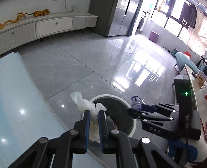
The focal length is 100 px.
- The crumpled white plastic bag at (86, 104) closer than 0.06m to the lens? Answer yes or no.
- No
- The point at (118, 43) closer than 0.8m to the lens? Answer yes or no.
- No
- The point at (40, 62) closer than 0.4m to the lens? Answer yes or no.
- No
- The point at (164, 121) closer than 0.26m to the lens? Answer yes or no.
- Yes
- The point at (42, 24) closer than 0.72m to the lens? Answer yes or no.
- No
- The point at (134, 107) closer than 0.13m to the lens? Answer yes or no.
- No
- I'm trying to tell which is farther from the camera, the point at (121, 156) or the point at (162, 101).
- The point at (162, 101)
